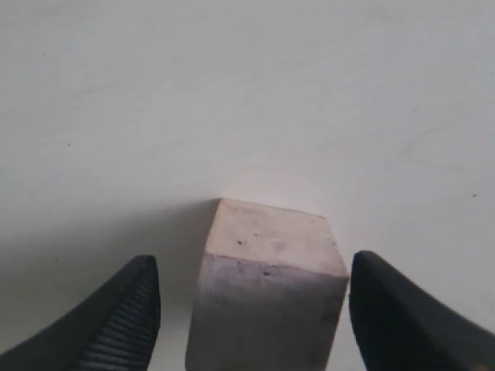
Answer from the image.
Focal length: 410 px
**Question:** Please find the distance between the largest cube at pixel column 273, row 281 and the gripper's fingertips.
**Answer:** 16mm

